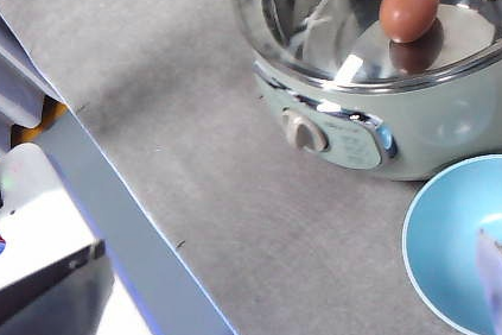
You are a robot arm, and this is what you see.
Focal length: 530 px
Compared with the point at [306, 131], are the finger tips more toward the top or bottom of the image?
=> bottom
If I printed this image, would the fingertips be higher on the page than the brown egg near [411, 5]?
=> no
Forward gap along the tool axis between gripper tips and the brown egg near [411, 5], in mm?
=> 294 mm
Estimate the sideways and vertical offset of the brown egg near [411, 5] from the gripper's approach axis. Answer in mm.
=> 84 mm right, then 30 mm up
